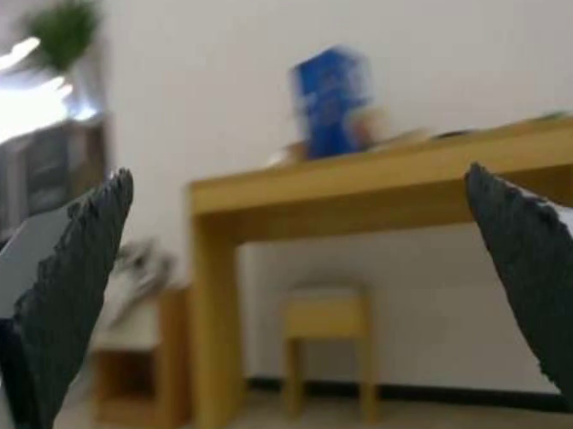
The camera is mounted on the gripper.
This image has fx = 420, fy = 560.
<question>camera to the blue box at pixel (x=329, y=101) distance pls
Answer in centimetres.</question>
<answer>156.1 centimetres</answer>
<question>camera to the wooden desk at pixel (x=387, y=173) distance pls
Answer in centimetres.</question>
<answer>147.0 centimetres</answer>
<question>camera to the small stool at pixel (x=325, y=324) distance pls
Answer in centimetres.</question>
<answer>174.2 centimetres</answer>
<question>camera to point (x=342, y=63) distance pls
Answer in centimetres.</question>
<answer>156.0 centimetres</answer>
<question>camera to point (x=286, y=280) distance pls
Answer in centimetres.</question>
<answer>206.3 centimetres</answer>
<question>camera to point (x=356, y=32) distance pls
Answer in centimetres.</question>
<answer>184.1 centimetres</answer>
